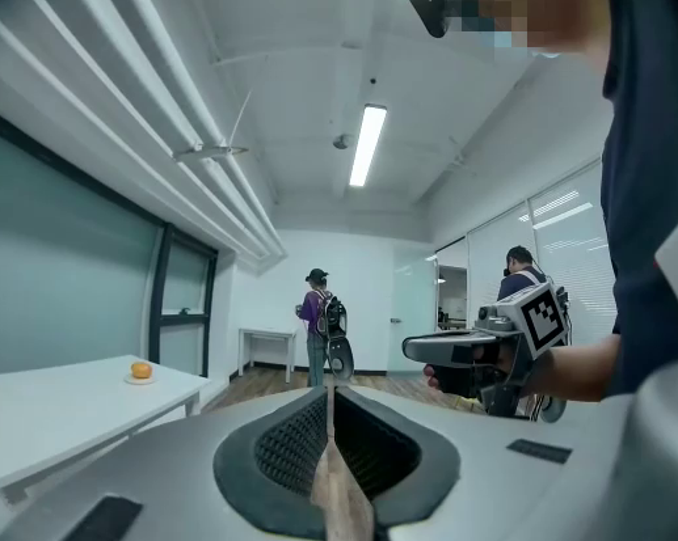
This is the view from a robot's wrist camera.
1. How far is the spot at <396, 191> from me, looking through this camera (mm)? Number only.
3776
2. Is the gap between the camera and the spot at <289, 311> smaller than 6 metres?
Yes.
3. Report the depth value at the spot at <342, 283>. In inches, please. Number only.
138.5
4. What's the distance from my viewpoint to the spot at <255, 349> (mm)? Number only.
3181
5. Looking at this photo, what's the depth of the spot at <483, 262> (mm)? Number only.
2458
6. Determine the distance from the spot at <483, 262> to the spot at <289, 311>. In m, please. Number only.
3.145
